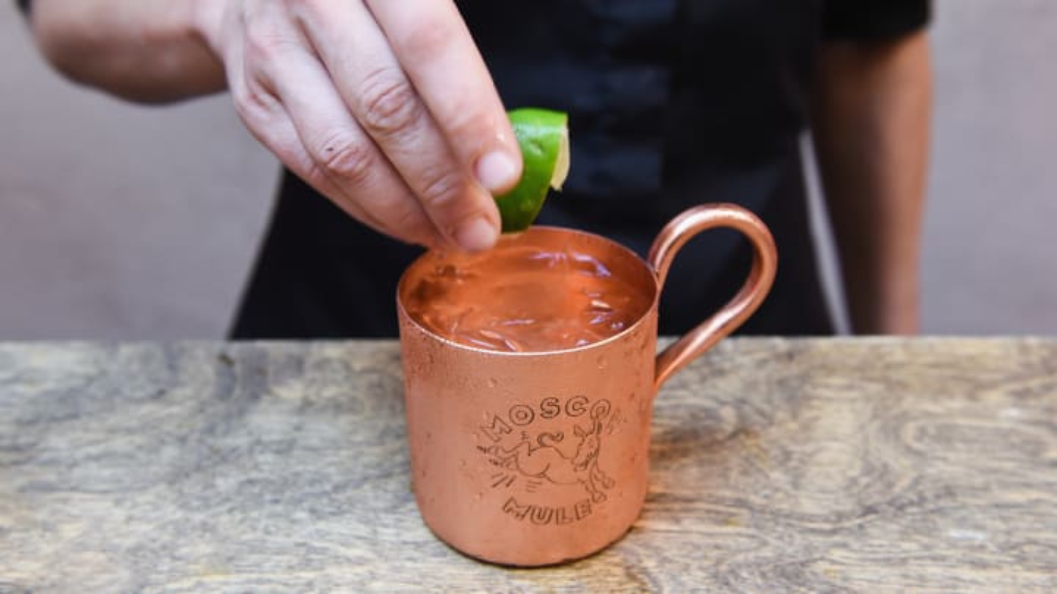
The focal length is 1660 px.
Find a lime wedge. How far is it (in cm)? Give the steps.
Pixel: (536, 165)
Edges: (517, 231), (549, 110)
Size in the image = sqrt((549 - 517)^2 + (231 - 110)^2) = 125 px
Actual size ≈ 3.8 cm
Depth = focal length * actual size / size in the image = 1660 * 3.8 / 125 = 50.5 cm
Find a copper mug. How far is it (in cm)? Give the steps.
Pixel: (555, 409)
Edges: (432, 530), (755, 216)
Size in the image = sqrt((755 - 432)^2 + (530 - 216)^2) = 450 px
Actual size ≈ 14.0 cm
Depth = focal length * actual size / size in the image = 1660 * 14.0 / 450 = 51.6 cm
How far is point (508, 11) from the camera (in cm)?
66.9
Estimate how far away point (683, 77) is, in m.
0.698
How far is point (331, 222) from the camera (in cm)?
72.2
